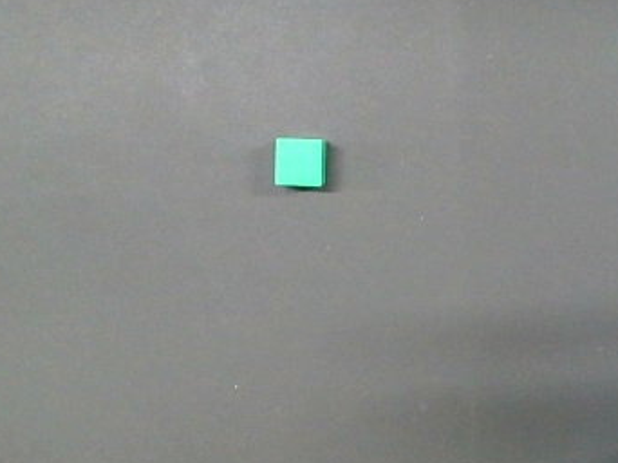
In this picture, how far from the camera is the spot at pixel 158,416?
It's 61.0 centimeters away.

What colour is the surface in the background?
The surface is grey.

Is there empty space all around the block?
Yes, on every side.

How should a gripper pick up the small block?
Grip it by two opposite sides.

